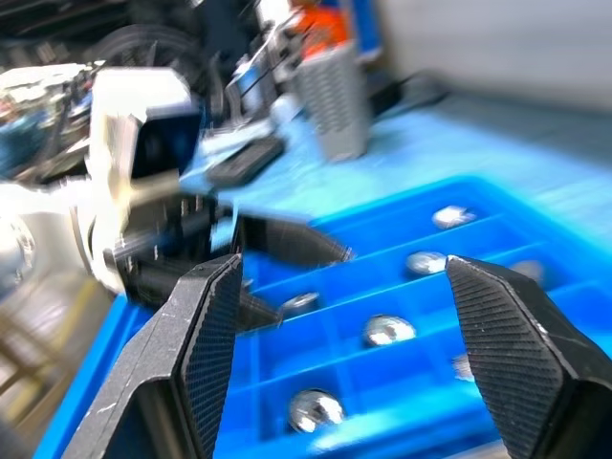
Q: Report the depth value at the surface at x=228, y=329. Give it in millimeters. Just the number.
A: 88
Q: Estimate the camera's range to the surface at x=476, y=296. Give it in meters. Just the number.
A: 0.091
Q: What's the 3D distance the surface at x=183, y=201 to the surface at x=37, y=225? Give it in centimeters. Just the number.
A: 10.5
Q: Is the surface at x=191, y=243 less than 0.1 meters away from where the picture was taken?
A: No.
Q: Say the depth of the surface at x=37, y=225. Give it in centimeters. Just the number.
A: 22.8
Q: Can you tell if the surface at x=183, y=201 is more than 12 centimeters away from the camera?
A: Yes.
